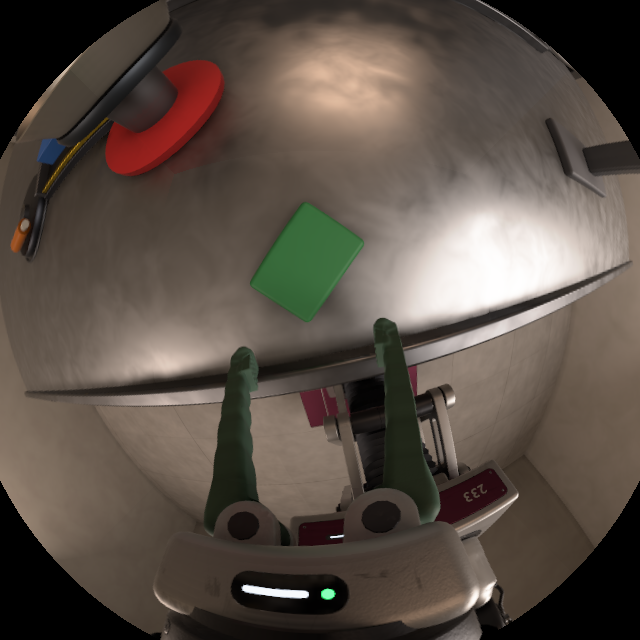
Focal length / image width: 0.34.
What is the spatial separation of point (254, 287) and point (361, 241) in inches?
3.30

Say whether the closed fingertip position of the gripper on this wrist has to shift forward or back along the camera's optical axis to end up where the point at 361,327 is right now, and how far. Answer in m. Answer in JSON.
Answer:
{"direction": "forward", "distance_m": 0.023}

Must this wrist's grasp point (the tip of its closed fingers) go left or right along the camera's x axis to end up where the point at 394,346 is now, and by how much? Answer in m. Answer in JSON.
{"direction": "right", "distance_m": 0.051}

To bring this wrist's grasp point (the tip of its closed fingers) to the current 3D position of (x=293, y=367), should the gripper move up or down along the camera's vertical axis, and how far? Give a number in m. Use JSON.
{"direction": "down", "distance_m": 0.021}

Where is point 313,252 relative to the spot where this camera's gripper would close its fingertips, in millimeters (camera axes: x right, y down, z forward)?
(1, -68, -27)

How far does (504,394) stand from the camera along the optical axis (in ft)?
3.999

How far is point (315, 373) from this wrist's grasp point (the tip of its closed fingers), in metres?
0.025

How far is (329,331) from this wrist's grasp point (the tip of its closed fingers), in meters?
0.029

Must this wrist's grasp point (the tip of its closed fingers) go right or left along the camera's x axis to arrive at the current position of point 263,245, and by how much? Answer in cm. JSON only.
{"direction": "left", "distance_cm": 4.3}

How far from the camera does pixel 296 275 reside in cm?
14.9

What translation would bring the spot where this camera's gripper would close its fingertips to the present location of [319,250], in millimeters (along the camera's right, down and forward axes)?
(5, -70, -27)

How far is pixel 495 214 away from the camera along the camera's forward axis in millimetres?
165

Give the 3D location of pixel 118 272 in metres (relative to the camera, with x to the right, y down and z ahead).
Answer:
(-0.235, -0.055, 0.169)

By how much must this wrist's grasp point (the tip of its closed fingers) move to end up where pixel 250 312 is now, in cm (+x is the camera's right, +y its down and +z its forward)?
(-5.8, -2.8, 1.6)

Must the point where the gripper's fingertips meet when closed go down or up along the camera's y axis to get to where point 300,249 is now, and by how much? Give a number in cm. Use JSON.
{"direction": "up", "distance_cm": 7.0}

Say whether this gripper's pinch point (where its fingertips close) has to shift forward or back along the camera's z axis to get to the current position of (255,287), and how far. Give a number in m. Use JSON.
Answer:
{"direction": "back", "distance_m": 0.021}

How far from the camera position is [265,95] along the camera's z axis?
12.7cm

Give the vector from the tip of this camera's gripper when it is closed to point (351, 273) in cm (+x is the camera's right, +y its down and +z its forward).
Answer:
(3.2, -6.1, 0.9)

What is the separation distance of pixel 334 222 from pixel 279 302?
70mm

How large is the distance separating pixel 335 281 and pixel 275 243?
5.1cm
